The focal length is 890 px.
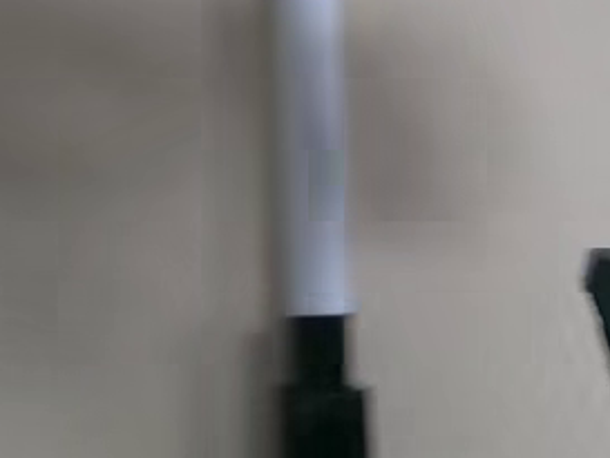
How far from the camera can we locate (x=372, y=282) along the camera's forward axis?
0.128 m

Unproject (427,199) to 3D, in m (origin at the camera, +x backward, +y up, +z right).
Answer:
(-0.131, 0.004, 0.018)

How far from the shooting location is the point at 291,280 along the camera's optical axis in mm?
127

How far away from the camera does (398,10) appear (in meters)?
0.133

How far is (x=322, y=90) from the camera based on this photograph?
130 millimetres

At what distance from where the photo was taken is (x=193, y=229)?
0.414 ft

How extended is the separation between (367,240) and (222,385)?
0.030 meters

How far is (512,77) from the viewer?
0.441ft

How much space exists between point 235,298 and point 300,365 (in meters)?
0.013

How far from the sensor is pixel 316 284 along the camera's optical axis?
0.127 metres

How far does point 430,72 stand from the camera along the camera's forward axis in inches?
5.23

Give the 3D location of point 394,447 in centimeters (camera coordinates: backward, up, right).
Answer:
(-12.5, -3.1, 1.2)

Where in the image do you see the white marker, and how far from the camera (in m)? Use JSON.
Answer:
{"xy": [307, 99], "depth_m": 0.130}

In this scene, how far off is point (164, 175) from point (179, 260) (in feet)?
0.041
